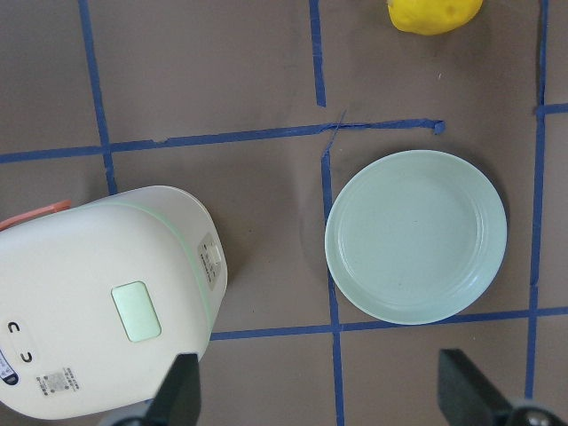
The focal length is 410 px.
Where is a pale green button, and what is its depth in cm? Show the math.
Pixel: (133, 302)
Edges: (126, 284), (146, 339)
Span in pixels = √((146 − 126)² + (339 − 284)²) = 59 px
True span ≈ 4.4 cm
Depth = focal length × true span ÷ span in pixels = 410 × 4.4 ÷ 59 = 30.6 cm
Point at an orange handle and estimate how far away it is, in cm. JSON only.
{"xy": [64, 204], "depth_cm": 33.4}
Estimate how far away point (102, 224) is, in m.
0.30
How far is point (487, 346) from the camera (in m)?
0.50
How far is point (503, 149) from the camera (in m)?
0.46
